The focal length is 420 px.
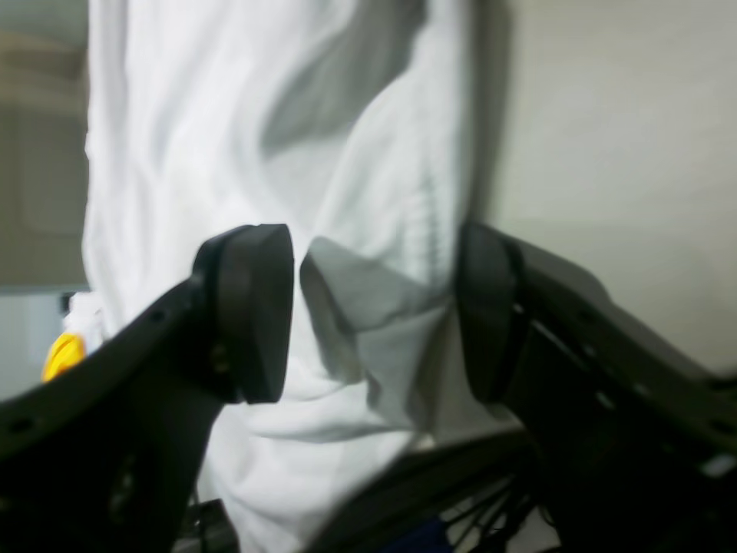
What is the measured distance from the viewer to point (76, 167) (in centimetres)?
75.4

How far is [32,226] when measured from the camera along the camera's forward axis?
2.251 ft

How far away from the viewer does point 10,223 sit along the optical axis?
673 millimetres

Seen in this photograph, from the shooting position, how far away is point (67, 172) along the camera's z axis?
74.4 centimetres

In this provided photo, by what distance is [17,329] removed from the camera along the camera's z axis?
1.05 m
